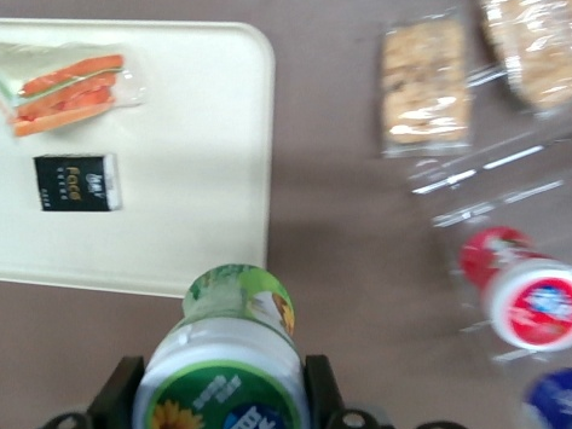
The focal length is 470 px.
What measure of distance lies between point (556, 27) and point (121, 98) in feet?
1.20

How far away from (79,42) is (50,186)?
13.5 centimetres

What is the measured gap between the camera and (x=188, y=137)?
0.44 meters

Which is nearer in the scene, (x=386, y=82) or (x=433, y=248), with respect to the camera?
(x=386, y=82)

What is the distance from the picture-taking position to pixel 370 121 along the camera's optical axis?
0.42 meters

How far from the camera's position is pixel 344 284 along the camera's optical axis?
470mm

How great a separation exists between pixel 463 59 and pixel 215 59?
21.2 centimetres

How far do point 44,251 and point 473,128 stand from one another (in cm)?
44.3

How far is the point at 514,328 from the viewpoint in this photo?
0.28 meters

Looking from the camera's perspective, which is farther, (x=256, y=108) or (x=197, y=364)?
(x=256, y=108)

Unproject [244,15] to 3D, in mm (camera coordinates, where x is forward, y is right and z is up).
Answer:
(402, -36, 174)

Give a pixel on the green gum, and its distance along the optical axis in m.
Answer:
(224, 399), 0.131 m

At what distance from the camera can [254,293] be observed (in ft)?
0.60

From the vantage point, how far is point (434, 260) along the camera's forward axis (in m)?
0.46

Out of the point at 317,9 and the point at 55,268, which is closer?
the point at 317,9

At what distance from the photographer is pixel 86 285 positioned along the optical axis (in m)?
0.49

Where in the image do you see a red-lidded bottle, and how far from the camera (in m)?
(529, 294), 0.277 m

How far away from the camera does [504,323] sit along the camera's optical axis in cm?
28.4

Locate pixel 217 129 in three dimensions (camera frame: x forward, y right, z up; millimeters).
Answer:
(432, -65, 79)
